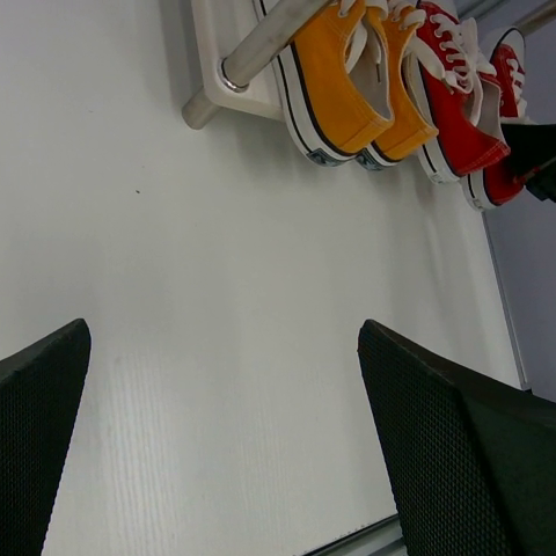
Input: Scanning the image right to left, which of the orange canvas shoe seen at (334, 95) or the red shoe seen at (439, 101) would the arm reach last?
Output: The orange canvas shoe
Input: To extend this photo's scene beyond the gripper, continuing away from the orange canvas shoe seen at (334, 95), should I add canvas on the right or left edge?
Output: Left
